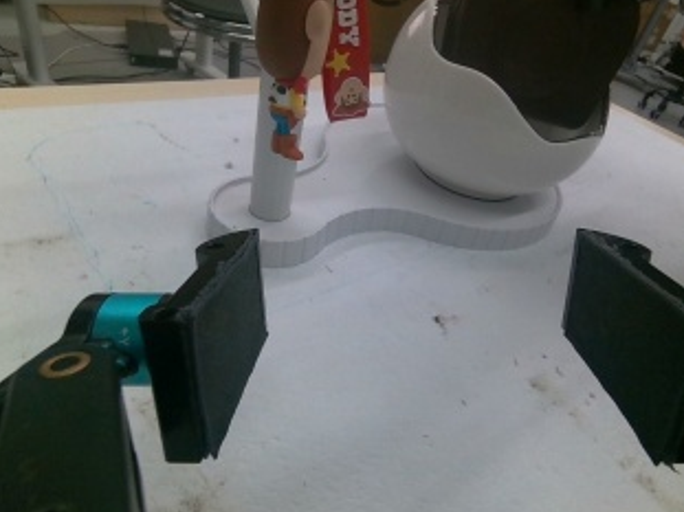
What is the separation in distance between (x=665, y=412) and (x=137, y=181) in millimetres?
249

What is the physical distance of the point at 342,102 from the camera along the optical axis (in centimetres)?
19.6

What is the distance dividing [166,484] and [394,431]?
0.074m

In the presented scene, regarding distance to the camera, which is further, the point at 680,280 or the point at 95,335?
the point at 680,280

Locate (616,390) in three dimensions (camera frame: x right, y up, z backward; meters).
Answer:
(0.052, -0.025, -0.086)

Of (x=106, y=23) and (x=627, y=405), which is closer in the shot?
(x=627, y=405)

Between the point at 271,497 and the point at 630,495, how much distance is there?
0.127 meters

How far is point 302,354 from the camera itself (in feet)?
0.606

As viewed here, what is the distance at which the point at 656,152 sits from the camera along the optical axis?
0.520 m

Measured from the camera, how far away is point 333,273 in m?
0.228

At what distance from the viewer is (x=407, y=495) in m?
0.149

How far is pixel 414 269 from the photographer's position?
244mm

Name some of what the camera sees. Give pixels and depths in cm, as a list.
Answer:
- small figure charm (287,108): 15.8 cm

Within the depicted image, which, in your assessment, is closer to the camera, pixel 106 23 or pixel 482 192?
pixel 482 192

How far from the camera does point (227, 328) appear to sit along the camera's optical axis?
0.280 ft

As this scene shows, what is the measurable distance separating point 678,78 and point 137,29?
3582mm

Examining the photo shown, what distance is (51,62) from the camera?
1769 mm

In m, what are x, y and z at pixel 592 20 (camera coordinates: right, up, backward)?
(0.134, 0.126, -0.244)
